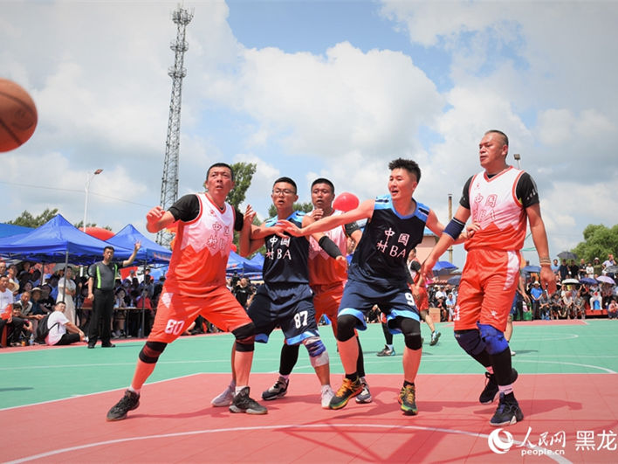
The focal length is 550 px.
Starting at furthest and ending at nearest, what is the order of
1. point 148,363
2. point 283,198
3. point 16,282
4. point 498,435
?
point 16,282, point 283,198, point 148,363, point 498,435

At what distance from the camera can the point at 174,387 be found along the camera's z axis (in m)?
7.11

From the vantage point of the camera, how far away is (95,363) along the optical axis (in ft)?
33.1

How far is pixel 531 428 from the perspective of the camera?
15.0 ft

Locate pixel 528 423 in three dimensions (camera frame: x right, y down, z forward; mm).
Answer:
(1891, 1648, 4783)

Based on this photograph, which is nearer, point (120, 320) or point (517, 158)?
point (120, 320)

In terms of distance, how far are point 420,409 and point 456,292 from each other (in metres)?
28.2

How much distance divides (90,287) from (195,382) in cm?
840

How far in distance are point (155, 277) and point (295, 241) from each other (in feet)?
74.9

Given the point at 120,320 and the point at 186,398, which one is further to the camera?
the point at 120,320

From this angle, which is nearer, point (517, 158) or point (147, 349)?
point (147, 349)

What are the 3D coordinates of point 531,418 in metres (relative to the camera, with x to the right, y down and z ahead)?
(1.98, 1.67, 4.96)

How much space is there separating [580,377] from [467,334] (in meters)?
3.24

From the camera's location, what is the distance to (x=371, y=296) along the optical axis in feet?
18.4

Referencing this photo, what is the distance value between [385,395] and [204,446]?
2.89 m

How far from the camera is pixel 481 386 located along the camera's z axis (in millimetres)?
6924

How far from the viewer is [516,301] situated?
23.4 m

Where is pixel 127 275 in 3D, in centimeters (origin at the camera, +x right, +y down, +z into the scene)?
(-1031, 247, 3078)

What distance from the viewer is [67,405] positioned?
575 cm

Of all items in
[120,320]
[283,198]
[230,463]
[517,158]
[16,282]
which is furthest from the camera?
[517,158]

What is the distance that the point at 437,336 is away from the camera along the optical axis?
1379 centimetres

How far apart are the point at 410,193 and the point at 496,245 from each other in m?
1.03

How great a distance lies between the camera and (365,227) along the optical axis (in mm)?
5903
